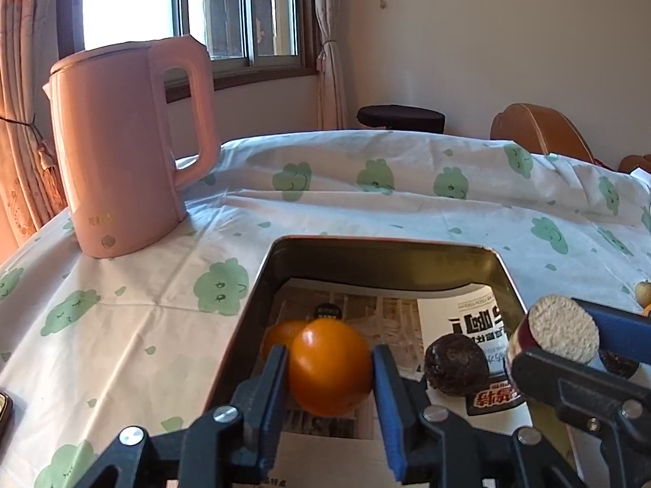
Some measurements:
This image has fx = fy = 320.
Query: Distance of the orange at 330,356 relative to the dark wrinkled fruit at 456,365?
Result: ~7.9 centimeters
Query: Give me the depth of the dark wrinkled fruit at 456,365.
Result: ~14.6 centimeters
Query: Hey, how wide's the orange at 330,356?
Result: ~2.9 centimeters
